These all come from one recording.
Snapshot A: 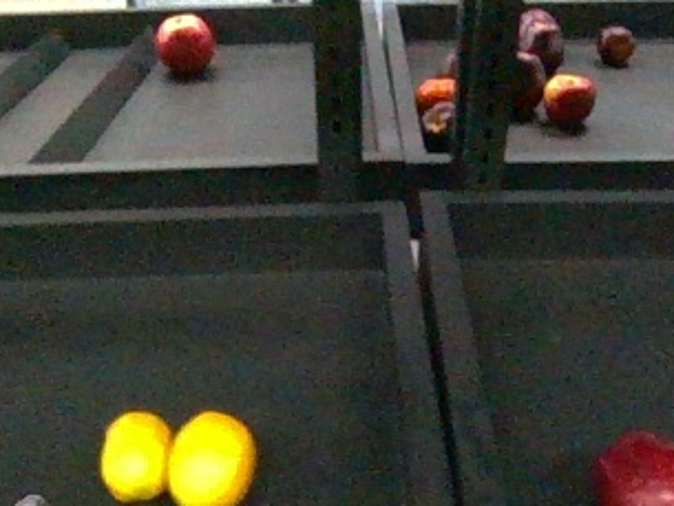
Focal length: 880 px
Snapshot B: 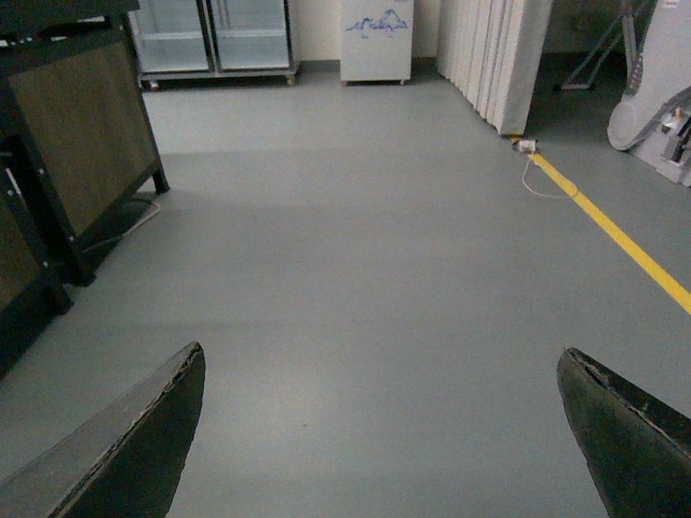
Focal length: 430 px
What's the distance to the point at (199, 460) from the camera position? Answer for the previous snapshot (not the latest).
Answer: Roughly 63.9 cm from the viewpoint.
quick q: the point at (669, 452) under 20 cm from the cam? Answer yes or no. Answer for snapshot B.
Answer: Yes.
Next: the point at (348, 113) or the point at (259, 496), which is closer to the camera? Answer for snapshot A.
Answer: The point at (259, 496), by the look of it.
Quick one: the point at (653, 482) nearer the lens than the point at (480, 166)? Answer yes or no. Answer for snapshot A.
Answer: Yes.
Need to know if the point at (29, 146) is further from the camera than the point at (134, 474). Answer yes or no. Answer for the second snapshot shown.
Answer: Yes.
